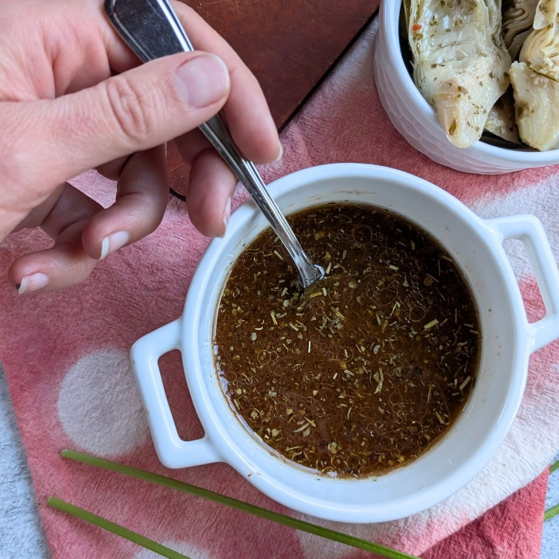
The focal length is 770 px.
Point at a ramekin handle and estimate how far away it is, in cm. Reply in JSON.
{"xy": [160, 402], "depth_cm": 23.6}
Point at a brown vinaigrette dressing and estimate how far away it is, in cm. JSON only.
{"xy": [349, 342], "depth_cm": 26.3}
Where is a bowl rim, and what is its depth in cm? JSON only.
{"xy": [240, 451], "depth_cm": 24.3}
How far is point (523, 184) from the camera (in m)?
0.285
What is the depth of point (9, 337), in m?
0.290
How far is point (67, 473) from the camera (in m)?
0.289
